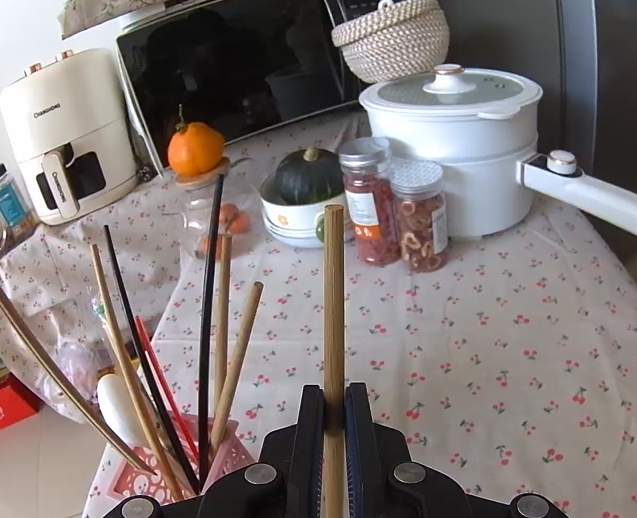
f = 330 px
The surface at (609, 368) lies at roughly 288 millimetres from the camera.
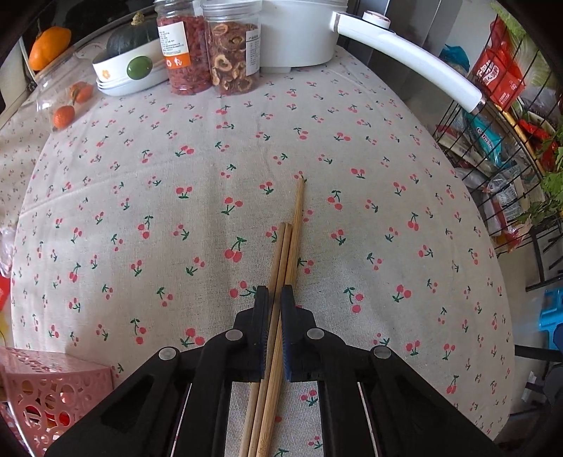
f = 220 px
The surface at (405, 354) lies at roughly 122 millimetres from the camera.
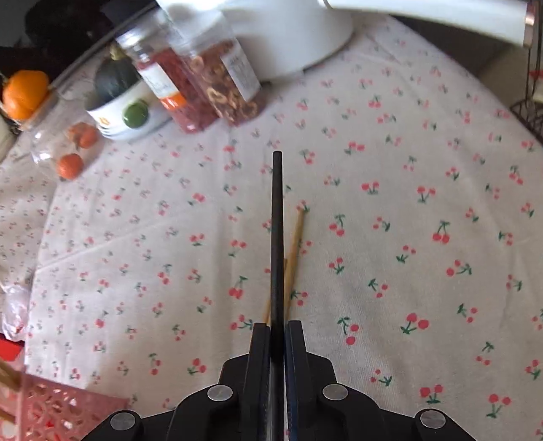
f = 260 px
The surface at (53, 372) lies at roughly 248 millimetres from the camera.
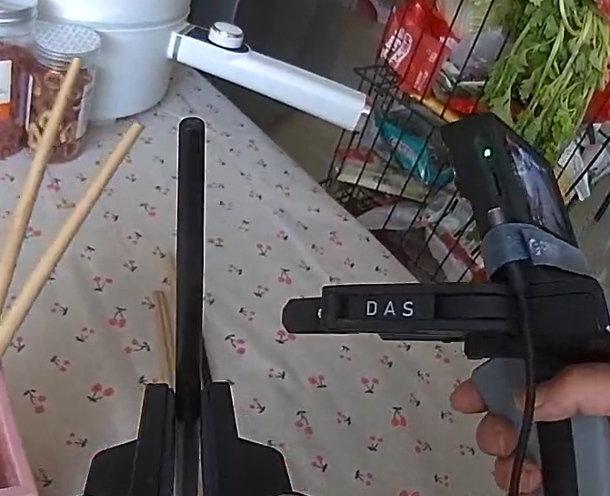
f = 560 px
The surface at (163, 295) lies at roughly 415 millimetres from the camera.
